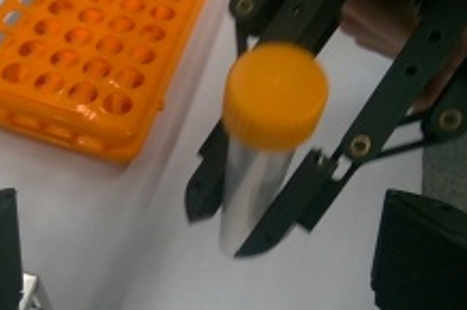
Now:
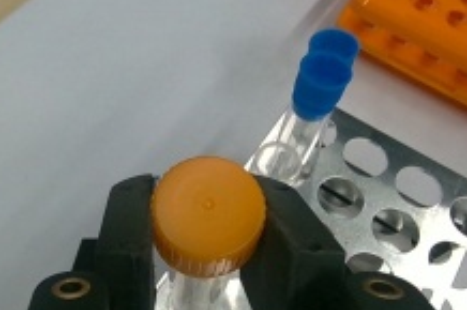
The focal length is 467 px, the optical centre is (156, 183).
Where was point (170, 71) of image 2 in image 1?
out of view
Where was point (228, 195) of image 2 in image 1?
moved
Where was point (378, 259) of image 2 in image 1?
out of view
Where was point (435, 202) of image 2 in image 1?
out of view
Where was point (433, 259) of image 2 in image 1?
out of view
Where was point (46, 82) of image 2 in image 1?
out of view
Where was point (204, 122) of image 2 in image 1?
out of view
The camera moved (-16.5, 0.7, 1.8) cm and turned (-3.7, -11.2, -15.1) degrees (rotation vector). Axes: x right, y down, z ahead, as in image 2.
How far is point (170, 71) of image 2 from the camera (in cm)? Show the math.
In image 1: out of view, so can't triangulate
Depth by eye ≈ 30.5 cm
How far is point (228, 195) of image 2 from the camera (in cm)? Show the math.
In image 1: it moved, so can't triangulate
Depth by eye ≈ 9.2 cm
